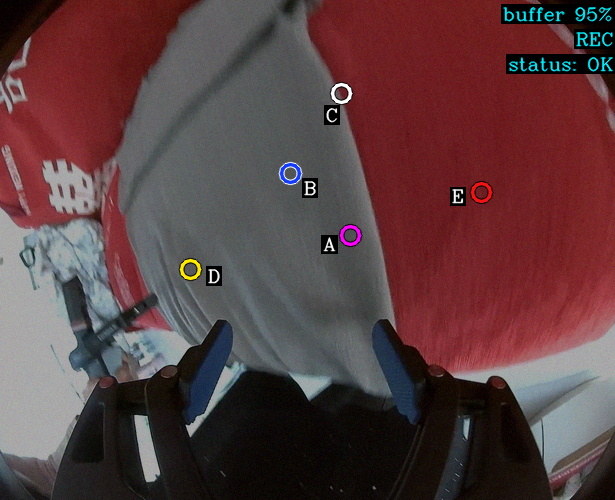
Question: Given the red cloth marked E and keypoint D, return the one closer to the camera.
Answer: The red cloth marked E

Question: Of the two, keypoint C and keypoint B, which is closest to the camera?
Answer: Keypoint C

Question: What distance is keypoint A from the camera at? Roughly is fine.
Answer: 13 cm

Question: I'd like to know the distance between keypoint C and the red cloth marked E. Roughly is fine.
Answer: 9 cm

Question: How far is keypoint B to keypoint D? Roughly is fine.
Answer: 16 cm

